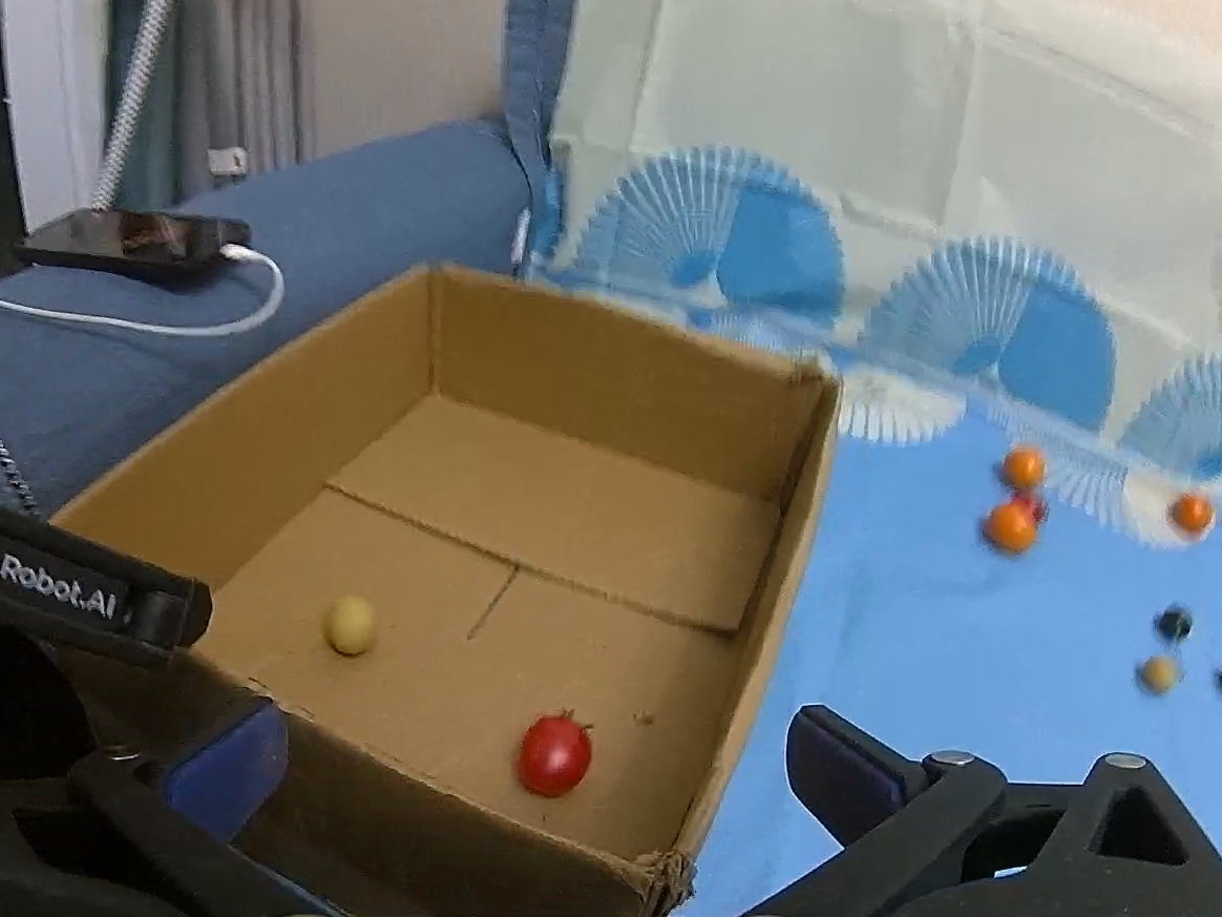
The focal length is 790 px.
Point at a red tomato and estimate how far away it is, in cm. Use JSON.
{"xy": [553, 761], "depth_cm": 31.7}
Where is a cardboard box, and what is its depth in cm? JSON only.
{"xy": [571, 499], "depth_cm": 48.7}
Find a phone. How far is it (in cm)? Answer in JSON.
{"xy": [163, 248], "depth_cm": 41.5}
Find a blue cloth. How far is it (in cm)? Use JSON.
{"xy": [69, 399], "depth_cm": 34.6}
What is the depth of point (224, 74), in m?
0.789
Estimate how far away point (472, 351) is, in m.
0.533
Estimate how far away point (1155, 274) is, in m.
0.553
